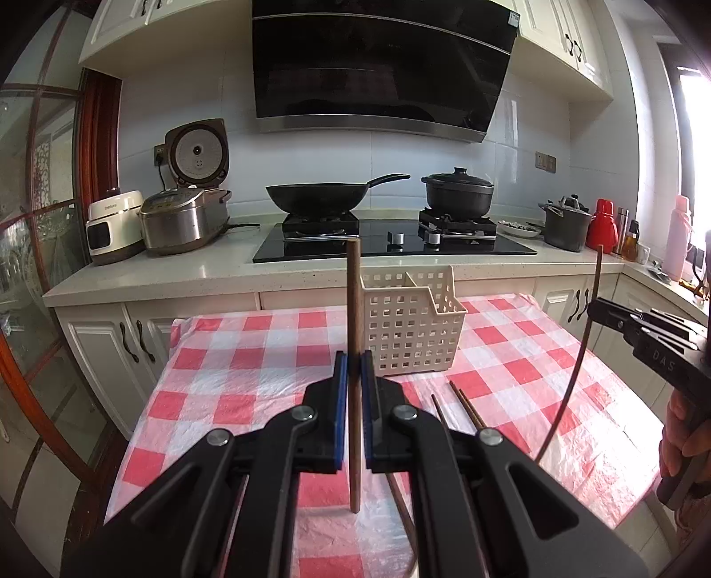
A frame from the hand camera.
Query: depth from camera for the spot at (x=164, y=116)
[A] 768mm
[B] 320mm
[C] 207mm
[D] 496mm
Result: [A] 768mm
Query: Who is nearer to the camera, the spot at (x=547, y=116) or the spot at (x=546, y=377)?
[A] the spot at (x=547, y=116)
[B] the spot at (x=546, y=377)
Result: [B] the spot at (x=546, y=377)
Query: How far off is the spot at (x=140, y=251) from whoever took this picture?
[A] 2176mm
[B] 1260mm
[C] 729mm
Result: [C] 729mm
